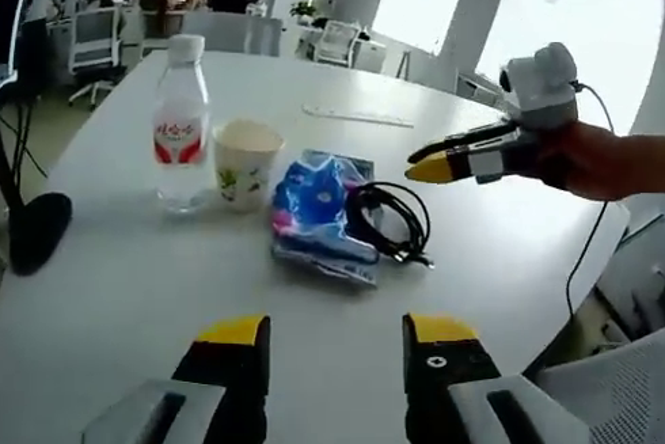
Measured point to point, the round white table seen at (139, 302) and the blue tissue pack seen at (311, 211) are 0.193m apart.
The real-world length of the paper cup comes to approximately 0.093m.
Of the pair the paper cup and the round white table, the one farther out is the paper cup.
